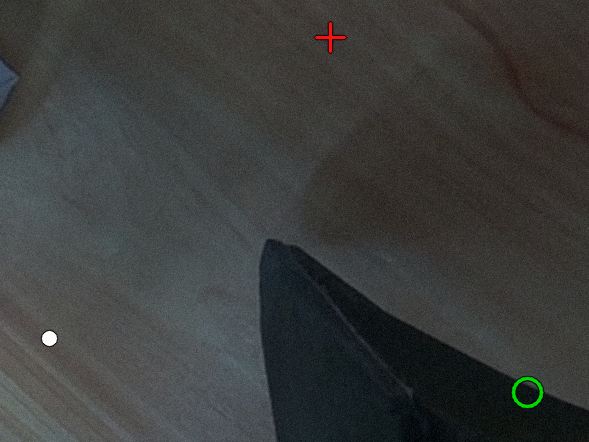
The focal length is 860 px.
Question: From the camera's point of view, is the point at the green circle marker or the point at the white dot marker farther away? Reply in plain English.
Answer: That's the point at the white dot marker.

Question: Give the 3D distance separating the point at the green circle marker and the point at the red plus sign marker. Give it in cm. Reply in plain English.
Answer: That's roughly 6.7 cm.

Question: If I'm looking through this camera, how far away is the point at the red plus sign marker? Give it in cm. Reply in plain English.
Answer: I'd say 13.7 cm.

